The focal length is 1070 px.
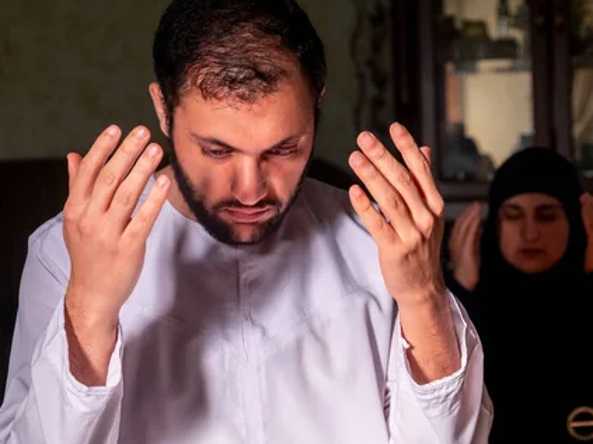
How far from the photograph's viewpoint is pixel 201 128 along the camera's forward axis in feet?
3.81

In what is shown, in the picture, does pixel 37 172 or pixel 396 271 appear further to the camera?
pixel 37 172

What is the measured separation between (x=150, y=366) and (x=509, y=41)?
2234 millimetres

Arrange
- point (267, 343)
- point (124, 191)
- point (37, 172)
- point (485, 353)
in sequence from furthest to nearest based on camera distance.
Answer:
point (37, 172)
point (485, 353)
point (267, 343)
point (124, 191)

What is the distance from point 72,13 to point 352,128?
3.12 ft

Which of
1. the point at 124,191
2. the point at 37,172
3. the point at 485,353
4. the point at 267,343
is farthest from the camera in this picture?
the point at 37,172

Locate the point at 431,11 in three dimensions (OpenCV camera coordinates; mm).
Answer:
(396, -619, 3145)

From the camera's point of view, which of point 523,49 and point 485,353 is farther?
point 523,49

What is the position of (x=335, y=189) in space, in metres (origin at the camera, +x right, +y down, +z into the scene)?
(0.05, -0.04, 1.41)

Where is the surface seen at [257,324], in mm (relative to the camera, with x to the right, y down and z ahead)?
(-46, 121, 1270)

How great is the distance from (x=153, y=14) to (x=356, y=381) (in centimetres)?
232

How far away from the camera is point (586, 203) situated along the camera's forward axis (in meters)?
2.35

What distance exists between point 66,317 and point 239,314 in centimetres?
26

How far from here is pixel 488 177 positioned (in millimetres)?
3186

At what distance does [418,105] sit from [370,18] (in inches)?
16.6

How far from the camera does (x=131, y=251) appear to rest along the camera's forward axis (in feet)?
3.37

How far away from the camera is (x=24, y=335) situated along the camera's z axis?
122 centimetres

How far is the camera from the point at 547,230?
7.44ft

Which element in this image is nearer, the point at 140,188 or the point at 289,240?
the point at 140,188

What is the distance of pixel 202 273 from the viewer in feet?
4.24

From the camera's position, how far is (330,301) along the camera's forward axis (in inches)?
51.3

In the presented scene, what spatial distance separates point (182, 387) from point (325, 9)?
237cm

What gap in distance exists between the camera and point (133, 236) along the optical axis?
3.37 feet
